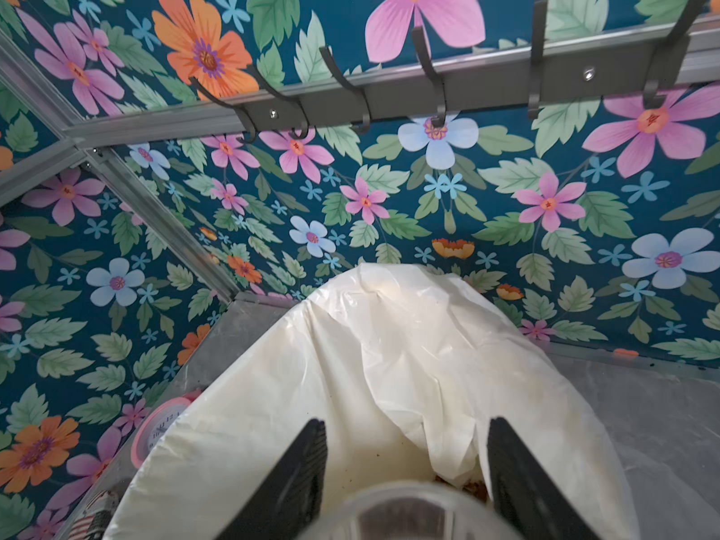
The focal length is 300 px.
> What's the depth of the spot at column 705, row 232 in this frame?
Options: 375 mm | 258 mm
258 mm
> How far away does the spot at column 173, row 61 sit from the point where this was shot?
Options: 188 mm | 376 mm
376 mm
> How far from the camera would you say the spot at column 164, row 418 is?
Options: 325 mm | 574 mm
574 mm
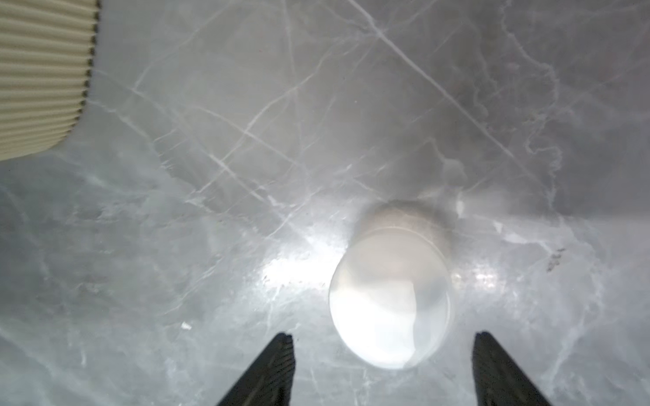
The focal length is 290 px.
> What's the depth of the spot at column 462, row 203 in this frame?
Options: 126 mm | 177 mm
126 mm
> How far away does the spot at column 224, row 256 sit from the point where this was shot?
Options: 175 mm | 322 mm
175 mm
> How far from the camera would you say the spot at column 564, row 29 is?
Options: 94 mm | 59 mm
94 mm
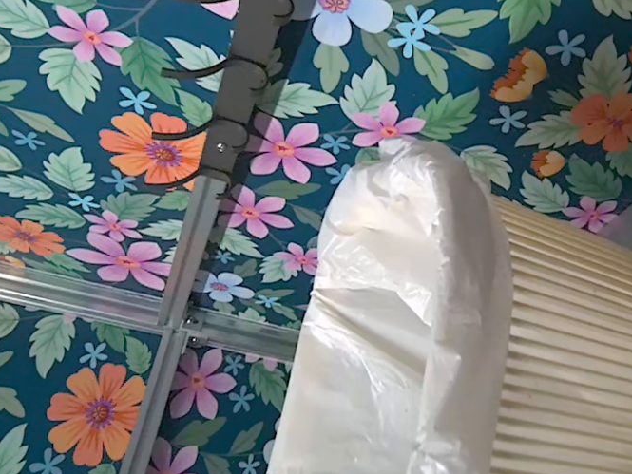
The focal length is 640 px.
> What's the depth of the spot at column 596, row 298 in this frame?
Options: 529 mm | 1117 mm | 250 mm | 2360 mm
250 mm
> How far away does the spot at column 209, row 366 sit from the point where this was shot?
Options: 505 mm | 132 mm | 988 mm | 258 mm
988 mm
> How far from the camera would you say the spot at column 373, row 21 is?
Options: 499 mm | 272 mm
499 mm
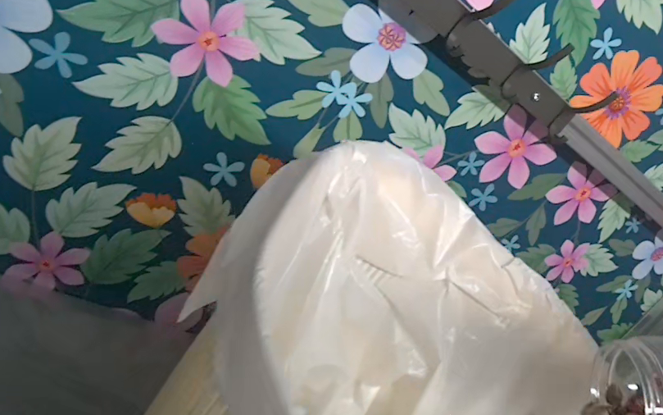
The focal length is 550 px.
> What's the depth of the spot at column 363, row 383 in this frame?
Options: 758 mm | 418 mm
418 mm
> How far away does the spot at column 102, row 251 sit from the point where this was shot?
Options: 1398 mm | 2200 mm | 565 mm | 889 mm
565 mm
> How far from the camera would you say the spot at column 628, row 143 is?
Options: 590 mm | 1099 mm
590 mm
